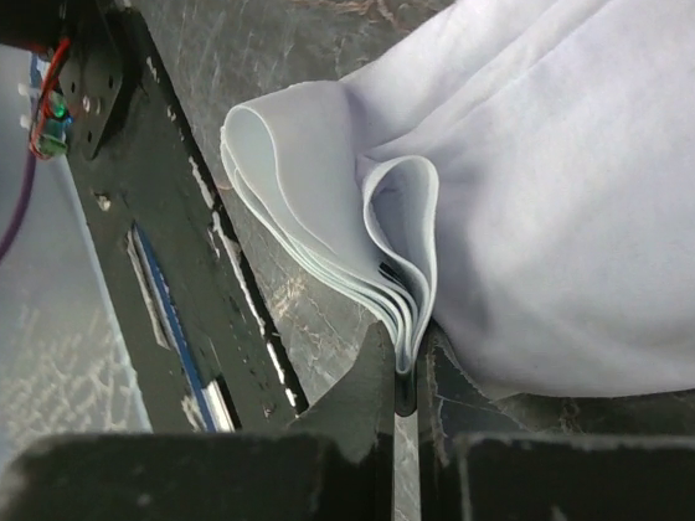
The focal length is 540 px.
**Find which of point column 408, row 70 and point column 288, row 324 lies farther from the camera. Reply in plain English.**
My answer is point column 288, row 324.

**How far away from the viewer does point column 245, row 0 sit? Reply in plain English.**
It's roughly 8.8in from the lens.

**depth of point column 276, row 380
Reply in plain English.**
Roughly 8.4in from the viewpoint.

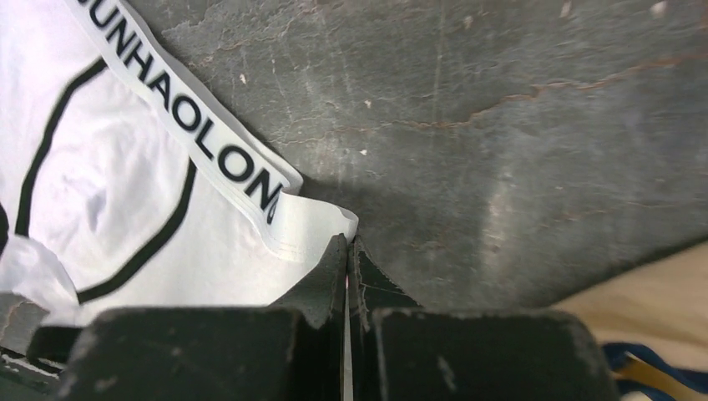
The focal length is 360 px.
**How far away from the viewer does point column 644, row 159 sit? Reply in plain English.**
It's roughly 5.9in from the lens.

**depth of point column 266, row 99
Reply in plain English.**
Roughly 7.7in from the viewpoint.

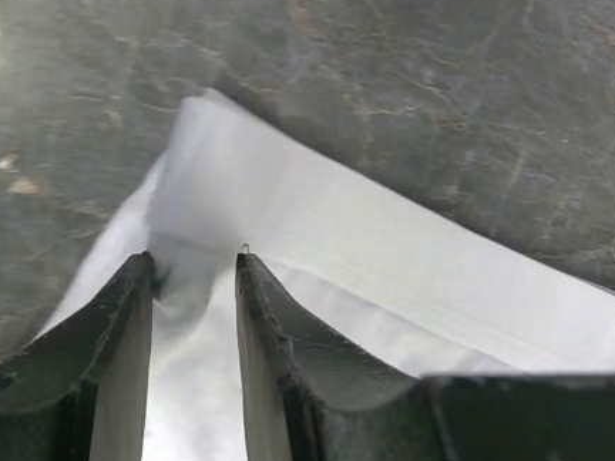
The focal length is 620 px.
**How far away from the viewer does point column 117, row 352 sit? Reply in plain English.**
It's roughly 3.4in from the lens.

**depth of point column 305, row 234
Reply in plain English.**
Roughly 6.9in from the viewpoint.

